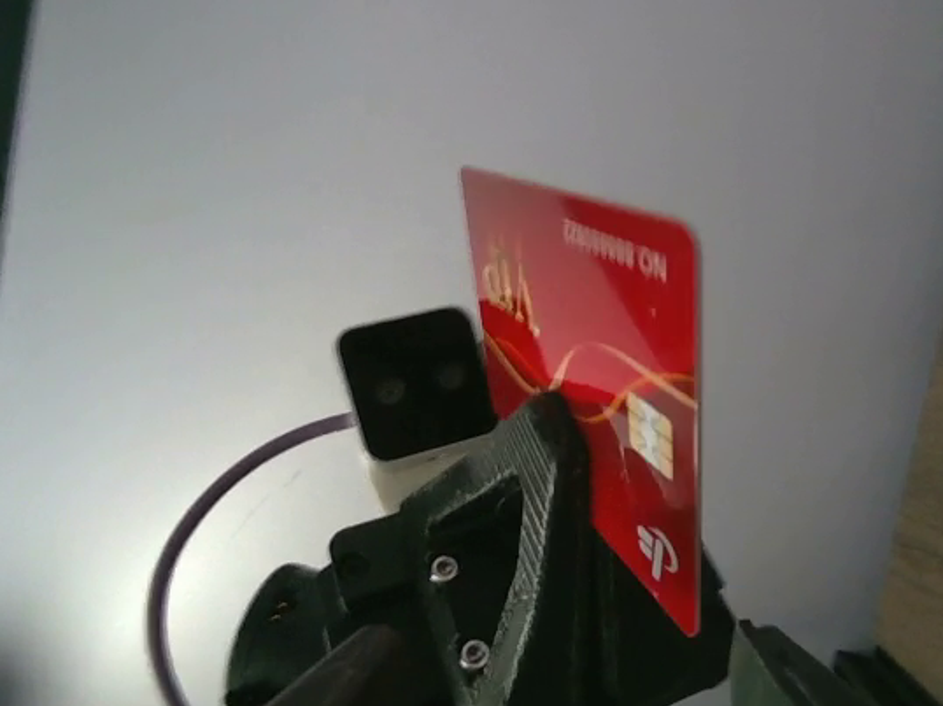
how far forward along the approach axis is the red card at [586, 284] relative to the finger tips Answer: roughly 1.5 cm
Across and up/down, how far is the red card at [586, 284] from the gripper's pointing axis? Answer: right: 0.2 cm; up: 5.0 cm
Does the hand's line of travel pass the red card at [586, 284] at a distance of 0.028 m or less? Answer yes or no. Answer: no
